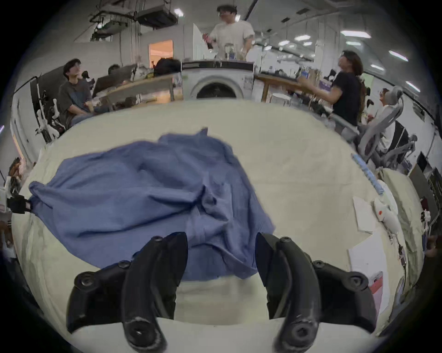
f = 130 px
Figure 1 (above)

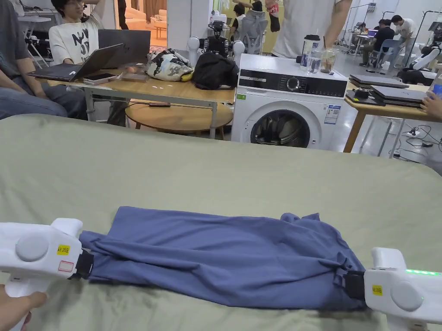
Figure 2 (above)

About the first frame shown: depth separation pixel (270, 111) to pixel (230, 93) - 37 cm
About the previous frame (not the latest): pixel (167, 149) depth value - 22 cm
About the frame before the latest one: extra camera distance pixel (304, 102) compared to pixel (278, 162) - 311 cm
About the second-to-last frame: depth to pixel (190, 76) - 82 cm
